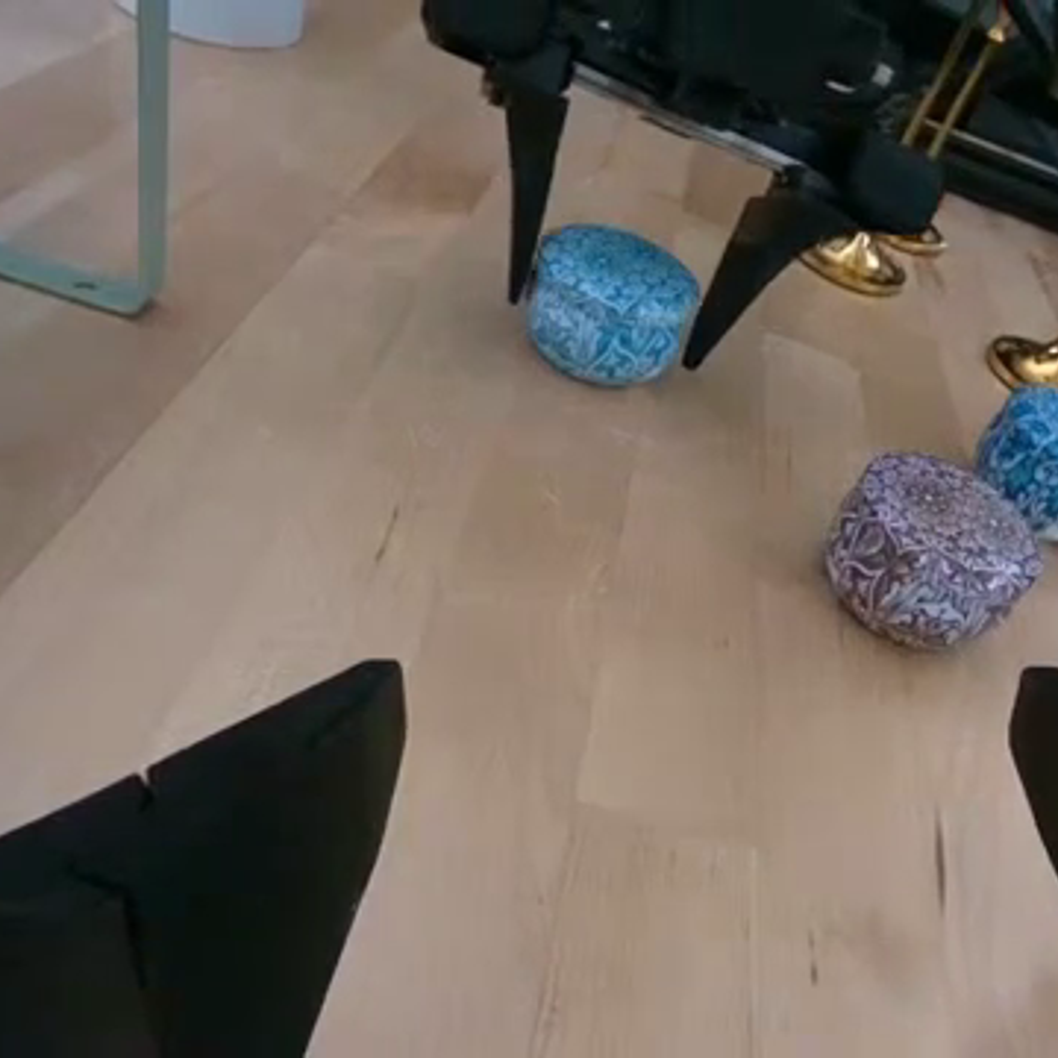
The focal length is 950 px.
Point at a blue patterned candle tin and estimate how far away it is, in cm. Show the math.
Position in the image: (618, 292)
Opposite edges: (534, 280), (680, 334)
Apparent size = √((680 - 534)² + (334 - 280)²) = 156 px
True size ≈ 5.7 cm
Distance = focal length × true size / apparent size = 950 × 5.7 / 156 = 34.7 cm
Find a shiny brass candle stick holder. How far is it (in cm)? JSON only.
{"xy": [1030, 362], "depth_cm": 49.1}
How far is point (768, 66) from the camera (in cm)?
29.1
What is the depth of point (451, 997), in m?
0.189
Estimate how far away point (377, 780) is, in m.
0.098
